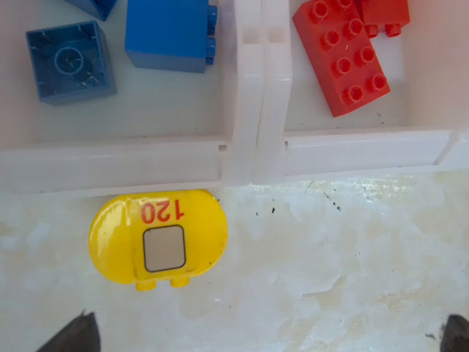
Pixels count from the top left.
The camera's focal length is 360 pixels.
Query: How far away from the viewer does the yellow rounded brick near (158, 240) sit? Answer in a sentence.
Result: I'd estimate 167 millimeters.
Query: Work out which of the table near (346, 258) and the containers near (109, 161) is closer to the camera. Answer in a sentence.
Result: The containers is closer to the camera.
